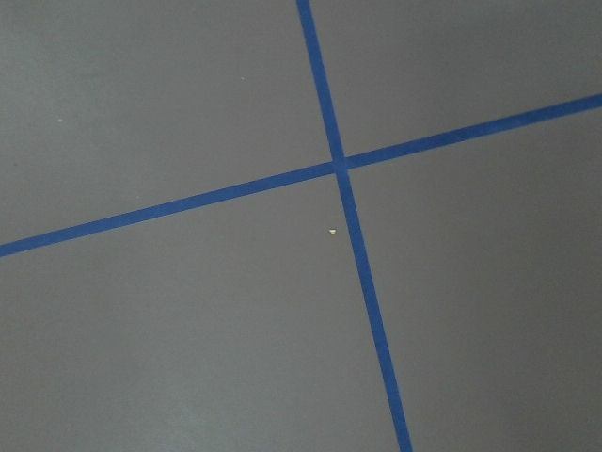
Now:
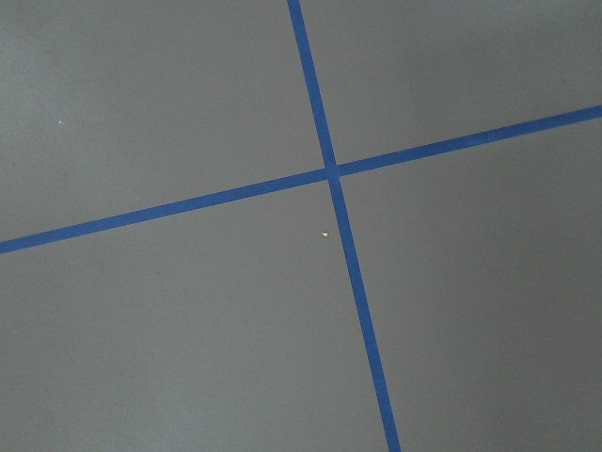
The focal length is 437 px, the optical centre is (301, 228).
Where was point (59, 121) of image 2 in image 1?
[59, 119]
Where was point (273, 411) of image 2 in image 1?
[281, 415]
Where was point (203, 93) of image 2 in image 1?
[204, 86]
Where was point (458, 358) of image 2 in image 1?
[476, 361]
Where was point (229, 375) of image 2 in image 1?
[235, 377]
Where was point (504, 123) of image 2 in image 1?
[525, 109]
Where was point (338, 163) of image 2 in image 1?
[346, 155]
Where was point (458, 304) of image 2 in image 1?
[475, 304]
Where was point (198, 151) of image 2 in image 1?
[199, 146]
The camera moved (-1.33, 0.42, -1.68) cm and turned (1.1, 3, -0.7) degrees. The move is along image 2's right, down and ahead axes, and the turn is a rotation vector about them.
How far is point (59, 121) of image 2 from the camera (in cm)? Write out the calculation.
Same point in image 1: (59, 119)
Lens distortion: small
Corrected for the turn = (59, 119) rotated by (-1.1, -3, 0.7) degrees = (31, 121)
Disparity in x = 31 − 59 = -28 px
Pixels from centre = 31 − 301 = -270 px
Depth = (focal length × move right − pixels from centre × move ahead) / disparity = (437 × (-1.33) − (-270) × (-1.68)) / (-28) = (-581.21 − 453.6) / (-28) = -1034.81 / (-28) = 37.0 cm
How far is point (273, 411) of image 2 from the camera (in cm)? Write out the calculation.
Same point in image 1: (281, 415)
Lens distortion: small
Corrected for the turn = (281, 415) rotated by (-1.1, -3, 0.7) degrees = (255, 425)
Disparity in x = 255 − 273 = -18 px
Pixels from centre = 255 − 301 = -46 px
Depth = (focal length × move right − pixels from centre × move ahead) / disparity = (437 × (-1.33) − (-46) × (-1.68)) / (-18) = (-581.21 − 77.28) / (-18) = -658.49 / (-18) = 36.6 cm
